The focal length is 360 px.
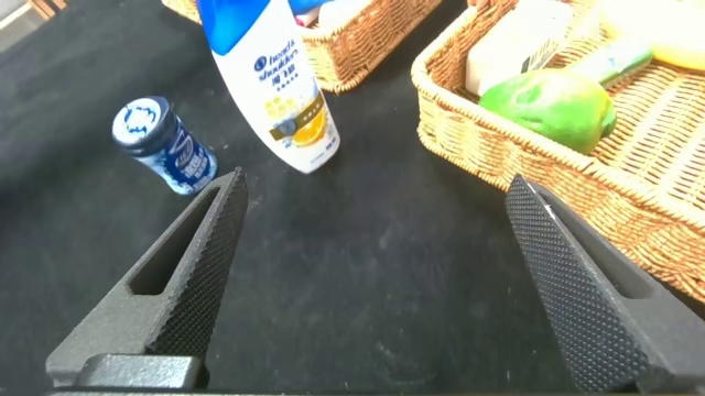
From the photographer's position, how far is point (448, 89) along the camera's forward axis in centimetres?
29.5

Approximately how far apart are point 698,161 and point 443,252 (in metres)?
0.181

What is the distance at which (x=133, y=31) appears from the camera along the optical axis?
502mm

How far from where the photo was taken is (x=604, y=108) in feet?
0.688

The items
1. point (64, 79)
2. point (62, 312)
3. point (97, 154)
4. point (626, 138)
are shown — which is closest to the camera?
point (626, 138)

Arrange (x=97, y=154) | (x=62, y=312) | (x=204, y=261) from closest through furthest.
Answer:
(x=204, y=261), (x=62, y=312), (x=97, y=154)

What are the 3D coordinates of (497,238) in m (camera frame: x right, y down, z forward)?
(0.103, 0.025, 0.249)

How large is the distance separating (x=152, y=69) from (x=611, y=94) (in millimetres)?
490

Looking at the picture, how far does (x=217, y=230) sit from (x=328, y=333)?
0.167m

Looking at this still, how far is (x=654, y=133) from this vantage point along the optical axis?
0.832 ft

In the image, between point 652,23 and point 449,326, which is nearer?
point 449,326

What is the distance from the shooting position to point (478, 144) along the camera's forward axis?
246 millimetres

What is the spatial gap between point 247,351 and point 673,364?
242 mm

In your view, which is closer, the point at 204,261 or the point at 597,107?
the point at 204,261

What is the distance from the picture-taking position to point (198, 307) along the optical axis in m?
0.087

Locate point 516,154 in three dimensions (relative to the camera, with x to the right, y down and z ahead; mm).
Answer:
(105, -30, 225)

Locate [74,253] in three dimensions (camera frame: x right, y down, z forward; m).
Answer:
(-0.258, 0.048, 0.331)

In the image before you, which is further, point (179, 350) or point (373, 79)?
point (373, 79)

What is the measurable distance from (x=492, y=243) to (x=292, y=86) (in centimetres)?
17.5

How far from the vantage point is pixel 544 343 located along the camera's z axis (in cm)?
21.2

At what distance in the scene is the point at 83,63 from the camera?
0.492m

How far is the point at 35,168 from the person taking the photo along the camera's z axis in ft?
1.328

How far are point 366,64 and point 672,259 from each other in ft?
0.908
